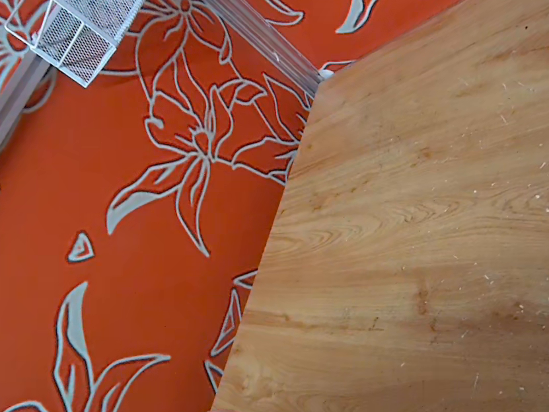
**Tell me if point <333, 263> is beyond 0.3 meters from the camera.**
Yes.

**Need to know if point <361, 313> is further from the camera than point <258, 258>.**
No.

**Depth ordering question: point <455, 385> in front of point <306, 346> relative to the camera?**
Yes.

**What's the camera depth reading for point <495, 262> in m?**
0.417

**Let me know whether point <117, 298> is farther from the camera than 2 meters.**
No.

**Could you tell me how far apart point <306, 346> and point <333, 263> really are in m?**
0.109

